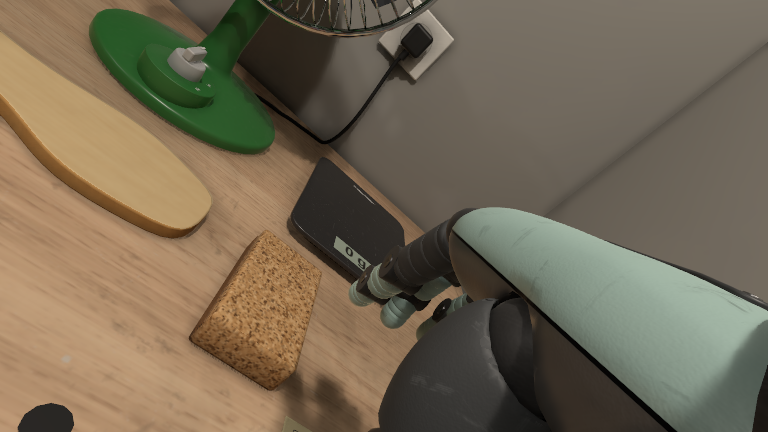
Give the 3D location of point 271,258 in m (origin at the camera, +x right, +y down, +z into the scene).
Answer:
(-0.086, 0.032, 0.302)

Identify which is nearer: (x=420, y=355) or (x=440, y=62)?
(x=420, y=355)

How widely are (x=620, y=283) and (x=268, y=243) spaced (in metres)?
0.28

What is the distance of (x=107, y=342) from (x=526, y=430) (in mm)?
216

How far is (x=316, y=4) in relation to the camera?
1.962 ft

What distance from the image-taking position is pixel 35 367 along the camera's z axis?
17.4cm

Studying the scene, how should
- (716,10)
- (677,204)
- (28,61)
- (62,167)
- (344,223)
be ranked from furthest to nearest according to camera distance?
(716,10) > (677,204) > (344,223) > (28,61) > (62,167)

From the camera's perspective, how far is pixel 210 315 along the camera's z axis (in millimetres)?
232

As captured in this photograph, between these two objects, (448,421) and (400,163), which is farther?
(400,163)

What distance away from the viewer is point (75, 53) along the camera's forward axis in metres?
0.34

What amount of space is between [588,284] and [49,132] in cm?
31.3

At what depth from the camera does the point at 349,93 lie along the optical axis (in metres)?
0.65

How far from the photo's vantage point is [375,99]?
65.7 centimetres

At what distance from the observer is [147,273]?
0.814 feet

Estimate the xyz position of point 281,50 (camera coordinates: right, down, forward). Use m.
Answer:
(-0.162, -0.261, 0.626)

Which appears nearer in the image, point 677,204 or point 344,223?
point 344,223

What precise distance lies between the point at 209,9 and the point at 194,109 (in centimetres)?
31.0

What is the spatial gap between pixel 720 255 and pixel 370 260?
0.40m

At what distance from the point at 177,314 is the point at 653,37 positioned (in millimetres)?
737

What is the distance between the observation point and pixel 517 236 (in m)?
0.09

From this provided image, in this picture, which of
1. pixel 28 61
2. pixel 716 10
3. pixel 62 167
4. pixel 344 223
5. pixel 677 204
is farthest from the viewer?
pixel 716 10

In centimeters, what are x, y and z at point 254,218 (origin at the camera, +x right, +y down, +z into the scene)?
(-12.2, 0.2, 37.4)

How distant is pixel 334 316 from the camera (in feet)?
1.19
